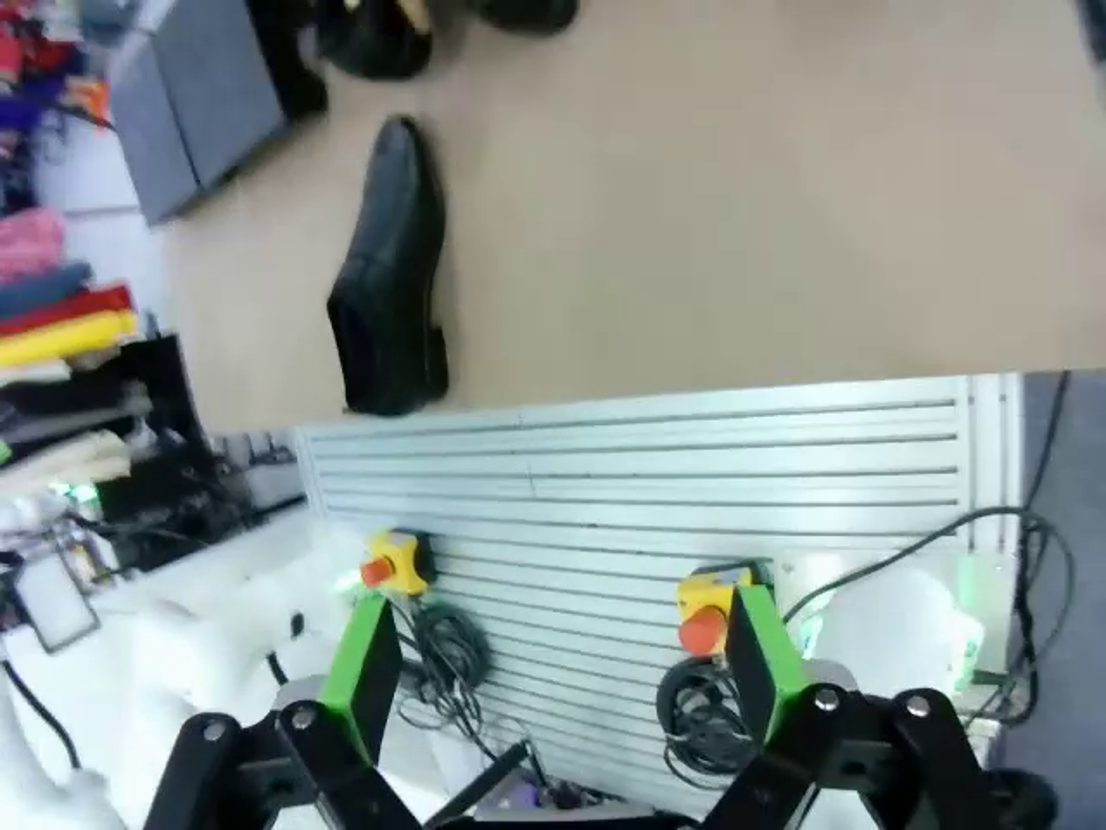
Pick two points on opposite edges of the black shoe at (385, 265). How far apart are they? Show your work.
True size: about 8.4 cm
Edge pixels: (343, 266), (437, 264)
Size in the image = sqrt((437 - 343)^2 + (266 - 264)^2) = 94 px
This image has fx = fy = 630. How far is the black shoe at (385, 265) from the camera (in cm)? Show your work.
Distance from the camera = focal length * true size / size in the image = 630 * 8.4 / 94 = 56.3 cm
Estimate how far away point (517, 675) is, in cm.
86.8
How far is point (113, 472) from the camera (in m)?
1.680
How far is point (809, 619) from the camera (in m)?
0.546
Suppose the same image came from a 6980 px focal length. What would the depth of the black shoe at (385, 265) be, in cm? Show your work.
Distance from the camera = focal length * true size / size in the image = 6980 * 8.4 / 94 = 623.7 cm
